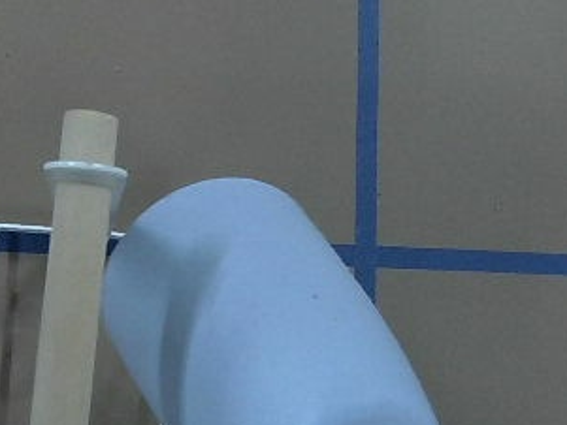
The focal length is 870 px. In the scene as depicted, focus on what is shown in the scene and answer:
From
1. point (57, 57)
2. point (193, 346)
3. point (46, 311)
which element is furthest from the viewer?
point (57, 57)

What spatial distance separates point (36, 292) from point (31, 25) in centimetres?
11.8

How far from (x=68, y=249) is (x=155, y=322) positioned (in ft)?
0.222

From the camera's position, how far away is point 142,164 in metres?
0.382

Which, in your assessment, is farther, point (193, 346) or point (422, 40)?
point (422, 40)

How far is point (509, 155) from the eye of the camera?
0.417 m

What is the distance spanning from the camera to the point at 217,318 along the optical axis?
21.8 centimetres

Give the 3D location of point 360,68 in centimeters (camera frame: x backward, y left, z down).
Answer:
(-40.7, -3.6, -6.7)

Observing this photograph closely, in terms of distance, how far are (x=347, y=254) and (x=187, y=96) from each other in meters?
0.101

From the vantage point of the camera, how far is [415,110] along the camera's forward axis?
411mm

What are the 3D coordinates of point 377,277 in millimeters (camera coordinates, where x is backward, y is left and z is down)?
(-397, -42, 29)

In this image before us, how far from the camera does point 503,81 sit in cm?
42.1

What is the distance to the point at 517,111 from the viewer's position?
1.380 ft

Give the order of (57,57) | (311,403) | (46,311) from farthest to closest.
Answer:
(57,57) → (311,403) → (46,311)

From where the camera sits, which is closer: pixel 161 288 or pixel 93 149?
pixel 93 149

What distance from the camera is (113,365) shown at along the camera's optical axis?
14.44 inches

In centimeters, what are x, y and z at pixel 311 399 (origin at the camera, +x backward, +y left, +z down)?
(-19.8, -0.6, 4.2)

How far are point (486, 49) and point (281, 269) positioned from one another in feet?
0.777

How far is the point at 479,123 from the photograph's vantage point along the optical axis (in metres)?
0.416

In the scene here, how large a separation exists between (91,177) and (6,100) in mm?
217

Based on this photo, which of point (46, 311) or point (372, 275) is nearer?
point (46, 311)

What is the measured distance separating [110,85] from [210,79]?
0.045 meters

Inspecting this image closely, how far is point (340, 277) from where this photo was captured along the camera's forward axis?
9.22 inches
